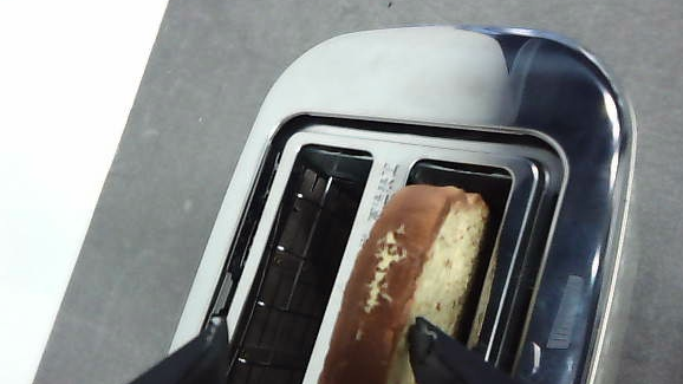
Along the tool axis, the toaster seen at [548, 86] sits beyond the tool tip by 0.084 m.
Relative to where the gripper currently aims, the toaster seen at [548, 86] lies 0.077 m right and 0.052 m up.
